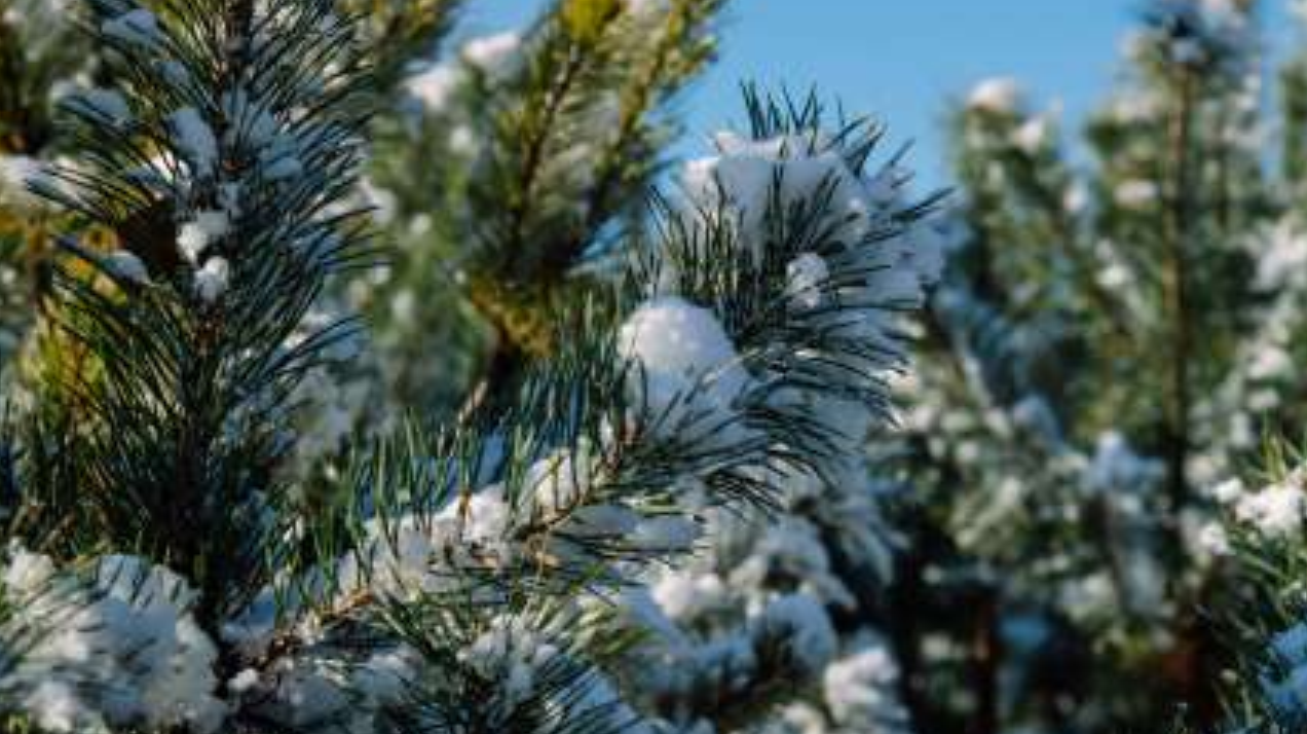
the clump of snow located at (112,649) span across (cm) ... 10.0
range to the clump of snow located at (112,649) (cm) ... 62.1
